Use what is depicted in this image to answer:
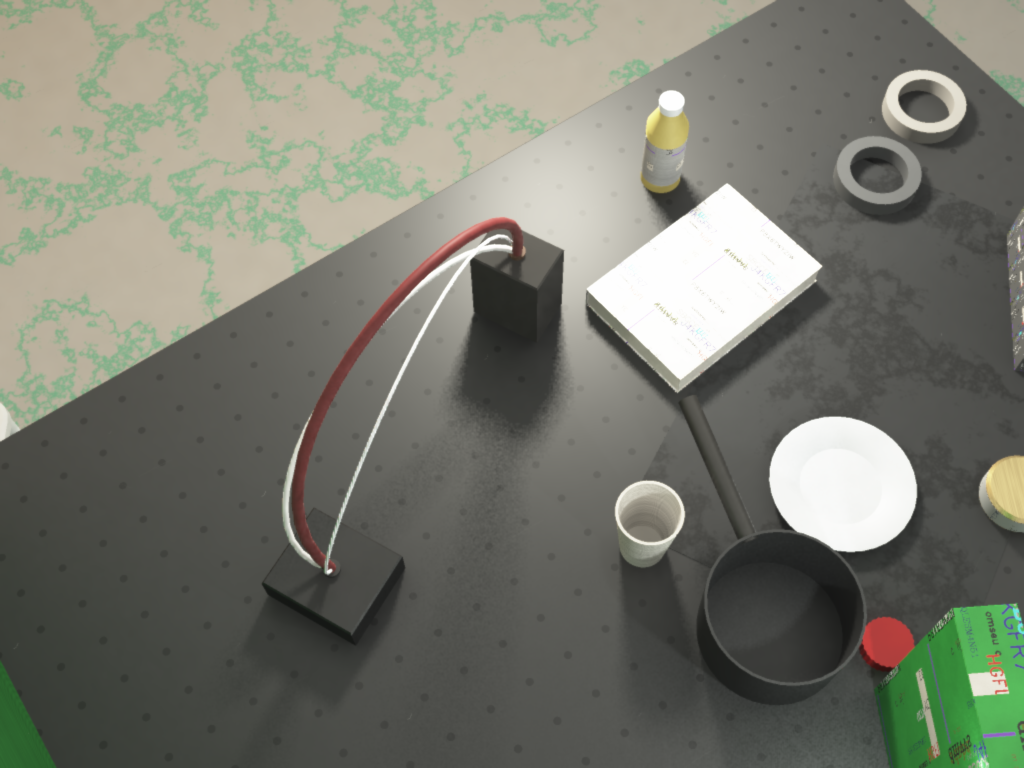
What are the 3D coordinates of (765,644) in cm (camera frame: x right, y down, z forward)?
(28.1, 28.9, 143.2)

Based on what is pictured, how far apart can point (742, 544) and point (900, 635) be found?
0.670ft

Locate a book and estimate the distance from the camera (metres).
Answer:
(702, 286), 1.609 metres

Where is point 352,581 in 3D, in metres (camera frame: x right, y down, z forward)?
(-0.176, 0.218, 1.429)

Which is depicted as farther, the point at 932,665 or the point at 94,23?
the point at 94,23

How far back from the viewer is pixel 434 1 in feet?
10.174

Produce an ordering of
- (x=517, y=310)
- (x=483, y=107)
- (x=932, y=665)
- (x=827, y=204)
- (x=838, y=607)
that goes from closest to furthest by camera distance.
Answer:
1. (x=932, y=665)
2. (x=838, y=607)
3. (x=517, y=310)
4. (x=827, y=204)
5. (x=483, y=107)

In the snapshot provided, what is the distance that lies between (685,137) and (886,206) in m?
0.284

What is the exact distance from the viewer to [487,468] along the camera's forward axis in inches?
60.56

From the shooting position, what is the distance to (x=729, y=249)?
1634mm

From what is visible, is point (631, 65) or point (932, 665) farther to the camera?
point (631, 65)

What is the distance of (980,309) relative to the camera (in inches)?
64.19

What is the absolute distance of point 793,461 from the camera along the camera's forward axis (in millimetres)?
1526

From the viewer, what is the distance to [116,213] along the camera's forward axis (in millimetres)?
2828

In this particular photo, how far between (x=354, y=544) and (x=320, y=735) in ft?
0.685

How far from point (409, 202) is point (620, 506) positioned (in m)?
1.552

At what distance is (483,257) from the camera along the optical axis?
4.996 feet

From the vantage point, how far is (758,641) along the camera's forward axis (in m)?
1.434
